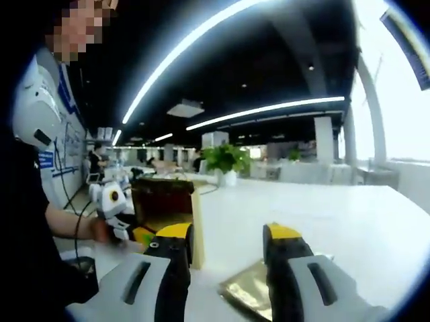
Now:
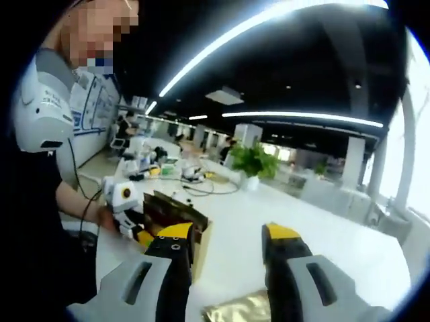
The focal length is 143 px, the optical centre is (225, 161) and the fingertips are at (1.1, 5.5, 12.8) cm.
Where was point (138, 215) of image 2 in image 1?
[129, 216]
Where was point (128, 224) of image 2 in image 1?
[122, 225]
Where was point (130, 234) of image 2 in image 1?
[125, 235]
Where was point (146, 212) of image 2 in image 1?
[136, 202]
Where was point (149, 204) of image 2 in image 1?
[137, 190]
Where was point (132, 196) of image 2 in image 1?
[120, 199]
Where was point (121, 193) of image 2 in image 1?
[109, 197]
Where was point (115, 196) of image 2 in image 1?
[104, 200]
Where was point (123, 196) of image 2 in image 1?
[112, 200]
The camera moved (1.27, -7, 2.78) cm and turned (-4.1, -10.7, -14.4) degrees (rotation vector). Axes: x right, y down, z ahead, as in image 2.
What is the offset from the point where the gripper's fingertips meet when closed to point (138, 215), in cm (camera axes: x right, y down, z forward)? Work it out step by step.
Same point in image 1: (129, 216)
Lens distortion: too large to triangulate
Depth ≈ 26.9 cm
Right of the camera ≈ -20.4 cm
Down from the camera ≈ 12.5 cm
From the fingertips = (right, down, depth) − fingertips = (-20.4, 12.5, 26.9) − (1.1, 5.5, 12.8) = (-21.5, 7.0, 14.1) cm
If I closed now, would that point be between the fingertips? no
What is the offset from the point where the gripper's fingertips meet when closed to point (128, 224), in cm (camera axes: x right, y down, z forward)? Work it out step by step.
Same point in image 1: (122, 225)
Lens distortion: too large to triangulate
Depth ≈ 22.3 cm
Right of the camera ≈ -20.1 cm
Down from the camera ≈ 13.1 cm
From the fingertips = (right, down, depth) − fingertips = (-20.1, 13.1, 22.3) − (1.1, 5.5, 12.8) = (-21.2, 7.6, 9.5) cm
If I closed now, would that point be between the fingertips? no
